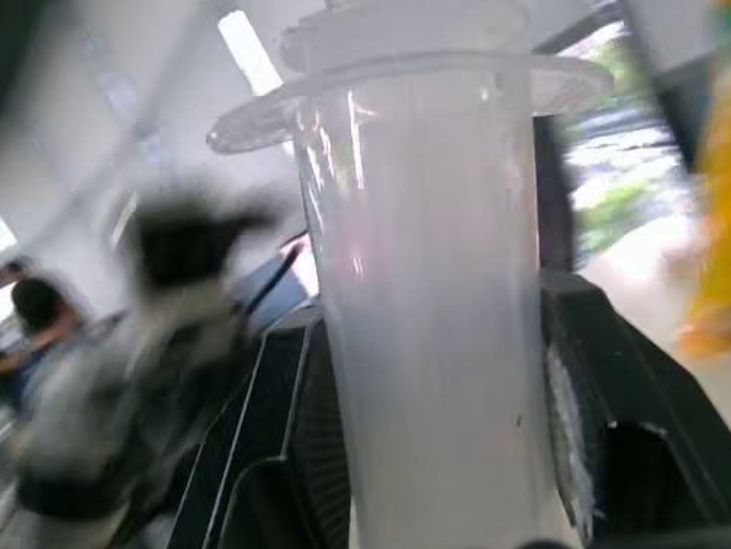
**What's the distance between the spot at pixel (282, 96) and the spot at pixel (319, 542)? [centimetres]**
5.6

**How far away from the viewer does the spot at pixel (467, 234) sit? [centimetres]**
7.6

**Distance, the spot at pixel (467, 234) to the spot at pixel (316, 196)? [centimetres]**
2.2

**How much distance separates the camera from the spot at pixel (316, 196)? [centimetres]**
8.1

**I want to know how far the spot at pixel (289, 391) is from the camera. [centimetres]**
7.2

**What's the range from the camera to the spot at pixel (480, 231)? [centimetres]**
7.6

